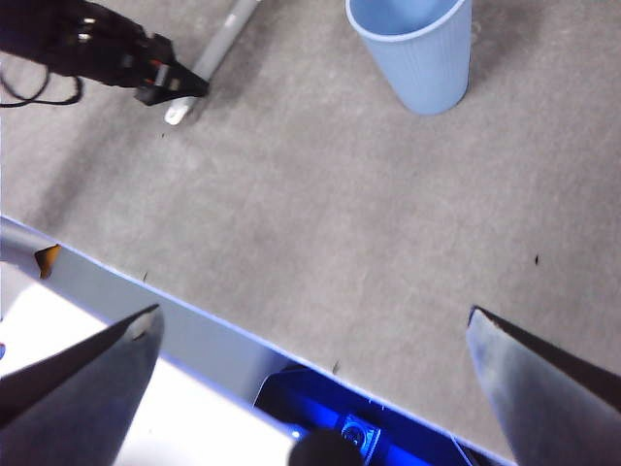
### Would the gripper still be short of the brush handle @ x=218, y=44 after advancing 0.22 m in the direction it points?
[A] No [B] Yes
B

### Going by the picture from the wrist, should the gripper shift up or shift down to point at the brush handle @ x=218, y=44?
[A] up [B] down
A

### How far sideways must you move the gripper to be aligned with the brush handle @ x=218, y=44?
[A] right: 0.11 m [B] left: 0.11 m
B

